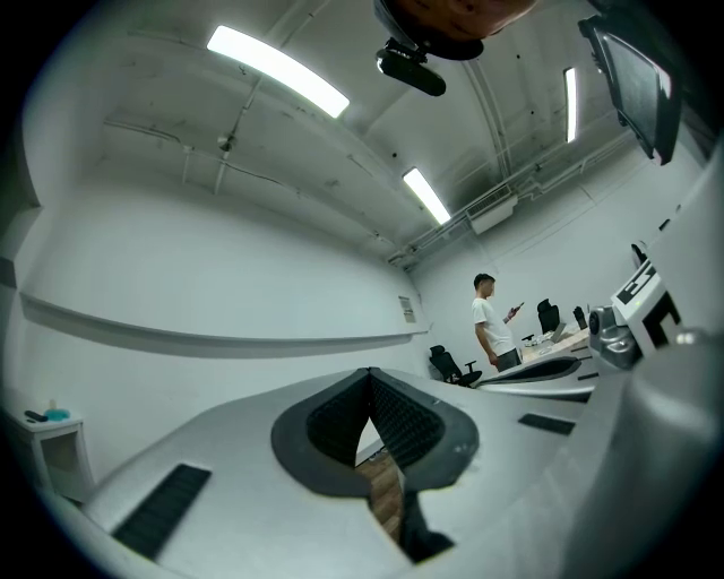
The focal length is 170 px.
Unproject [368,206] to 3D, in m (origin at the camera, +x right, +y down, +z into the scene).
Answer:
(0.060, -1.165, 2.358)

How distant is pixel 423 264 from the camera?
3.645 m

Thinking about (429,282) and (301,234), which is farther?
(429,282)

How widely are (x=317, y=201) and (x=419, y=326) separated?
104.84 inches

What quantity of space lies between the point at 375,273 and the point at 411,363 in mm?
1627

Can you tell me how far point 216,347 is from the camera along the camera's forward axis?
1.005m

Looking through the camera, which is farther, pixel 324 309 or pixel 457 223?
pixel 457 223

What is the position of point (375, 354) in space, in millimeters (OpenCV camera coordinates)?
(145, 910, 2164)

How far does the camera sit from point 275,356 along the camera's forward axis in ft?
4.299

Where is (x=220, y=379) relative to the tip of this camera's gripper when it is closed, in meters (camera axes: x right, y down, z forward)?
(-1.047, 0.623, 0.813)

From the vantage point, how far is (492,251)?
8.954 feet

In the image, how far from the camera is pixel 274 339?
1.265 m

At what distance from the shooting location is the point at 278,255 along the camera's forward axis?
1639 millimetres

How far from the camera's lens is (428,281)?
11.568ft

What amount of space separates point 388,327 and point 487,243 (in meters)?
2.476

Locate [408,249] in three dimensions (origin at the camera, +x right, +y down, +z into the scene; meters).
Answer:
(0.812, -0.665, 2.998)

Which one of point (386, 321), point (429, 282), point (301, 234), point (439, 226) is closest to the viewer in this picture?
point (301, 234)

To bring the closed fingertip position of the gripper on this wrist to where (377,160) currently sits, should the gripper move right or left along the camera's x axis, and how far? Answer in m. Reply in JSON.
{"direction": "right", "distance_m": 0.136}

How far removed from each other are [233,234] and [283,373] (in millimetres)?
1349

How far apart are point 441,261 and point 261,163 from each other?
3429 mm

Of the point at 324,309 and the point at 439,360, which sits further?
the point at 439,360

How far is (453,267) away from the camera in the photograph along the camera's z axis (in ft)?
10.522

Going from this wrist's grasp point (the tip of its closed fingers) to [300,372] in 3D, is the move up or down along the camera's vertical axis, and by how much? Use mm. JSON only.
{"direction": "down", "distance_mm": 734}

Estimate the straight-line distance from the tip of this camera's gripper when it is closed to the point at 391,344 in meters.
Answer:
2.575

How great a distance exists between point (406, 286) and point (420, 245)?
34.61 inches

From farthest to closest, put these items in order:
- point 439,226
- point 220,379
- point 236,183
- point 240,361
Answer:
point 439,226 > point 236,183 > point 240,361 > point 220,379

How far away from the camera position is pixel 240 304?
3.833 feet
